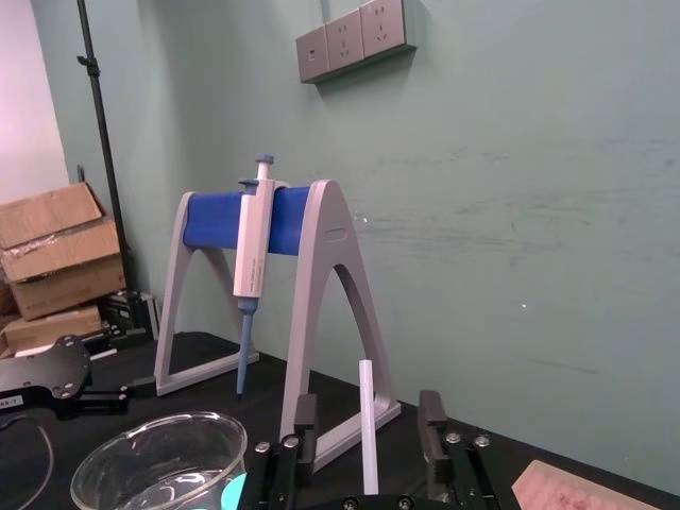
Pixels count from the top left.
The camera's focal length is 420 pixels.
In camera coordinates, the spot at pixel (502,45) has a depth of 60 centimeters.
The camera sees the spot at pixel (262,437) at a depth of 46 centimeters.
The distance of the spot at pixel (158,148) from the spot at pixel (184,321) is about 63 centimeters.
